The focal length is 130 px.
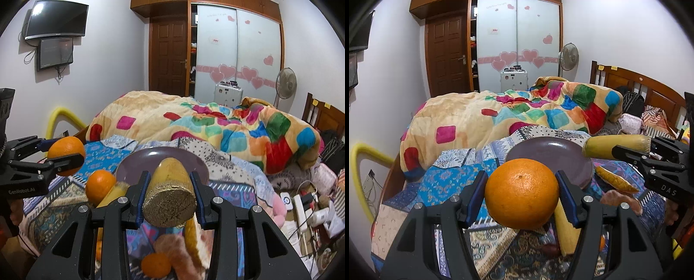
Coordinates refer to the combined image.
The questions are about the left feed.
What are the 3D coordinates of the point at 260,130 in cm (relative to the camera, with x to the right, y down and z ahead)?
(46.8, -6.2, 55.9)

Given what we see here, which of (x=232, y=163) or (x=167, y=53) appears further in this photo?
(x=167, y=53)

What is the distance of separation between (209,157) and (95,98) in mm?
1581

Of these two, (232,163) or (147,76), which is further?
(147,76)

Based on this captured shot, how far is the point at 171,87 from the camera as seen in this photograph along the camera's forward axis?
253.9cm

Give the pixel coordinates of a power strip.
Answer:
(300, 206)

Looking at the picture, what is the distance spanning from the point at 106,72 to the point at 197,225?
192.1 centimetres

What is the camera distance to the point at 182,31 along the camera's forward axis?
1885 mm

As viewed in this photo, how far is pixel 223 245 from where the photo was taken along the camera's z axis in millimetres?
41

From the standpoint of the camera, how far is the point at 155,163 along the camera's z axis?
12.61 inches

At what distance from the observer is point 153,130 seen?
56.9cm

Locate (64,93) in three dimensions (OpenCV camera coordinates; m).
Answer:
(-1.027, -0.494, 0.950)

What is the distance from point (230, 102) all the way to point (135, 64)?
1791 millimetres

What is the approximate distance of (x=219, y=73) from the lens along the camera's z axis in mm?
1676

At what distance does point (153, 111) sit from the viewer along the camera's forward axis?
0.70 meters

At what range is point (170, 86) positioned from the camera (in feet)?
8.31

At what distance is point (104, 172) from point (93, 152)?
0.18m

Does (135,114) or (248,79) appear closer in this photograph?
(135,114)
